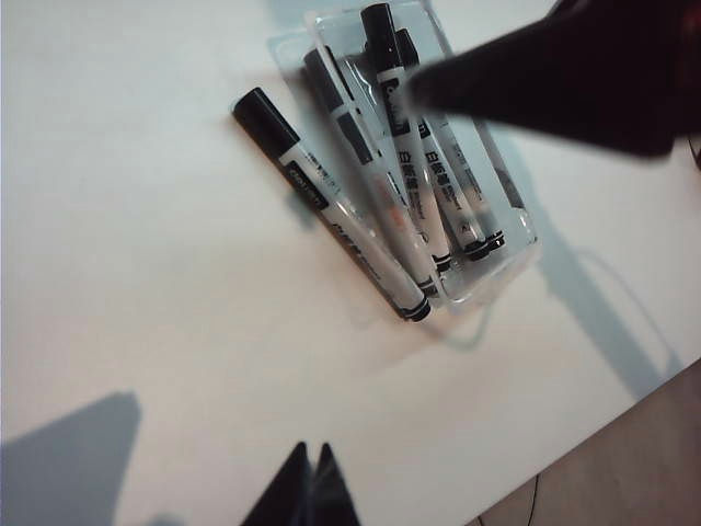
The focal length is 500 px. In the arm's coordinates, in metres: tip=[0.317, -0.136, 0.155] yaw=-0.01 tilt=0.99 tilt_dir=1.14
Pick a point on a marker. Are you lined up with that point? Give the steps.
Marker: pixel (254, 112)
Spot straight below the gripper: (164, 454)
Gap right in the picture ≈ 0.012 m
Gap up in the picture ≈ 0.151 m
Picture right, in the arm's axes = (cos(yaw), sin(yaw)) = (cos(-0.01), sin(-0.01)) = (1.000, -0.010)
Picture up, in the arm's axes = (-sin(yaw), cos(yaw)) = (0.010, 1.000)
Move = gap right * picture right + gap up * picture up = 0.012 * (1.000, -0.010) + 0.151 * (0.010, 1.000) = (0.014, 0.151) m
Target = tip + move = (0.317, -0.136) + (0.014, 0.151) = (0.331, 0.015) m
Length of the move = sqrt(0.014^2 + 0.151^2) = 0.152 m
Lined up (within 0.02 m)? 0.152 >= 0.02, so no
